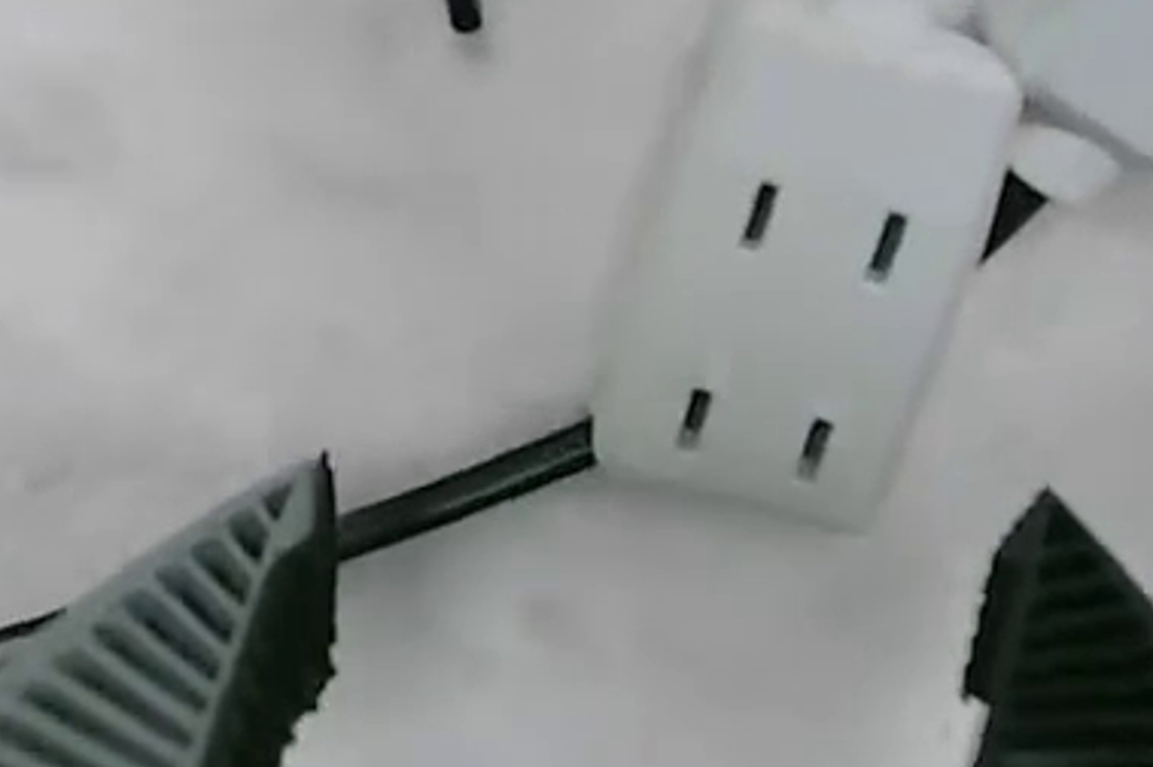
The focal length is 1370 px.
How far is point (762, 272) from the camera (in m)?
0.14
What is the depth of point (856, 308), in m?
0.14
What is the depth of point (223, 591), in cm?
10.6
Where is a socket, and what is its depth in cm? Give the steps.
Location: (795, 272)
Edge pixels: (654, 195), (953, 308)
Size in pixels = √((953 − 654)² + (308 − 195)²) = 320 px
Real size ≈ 3.2 cm
Depth = focal length × real size ÷ size in pixels = 1370 × 3.2 ÷ 320 = 13.7 cm
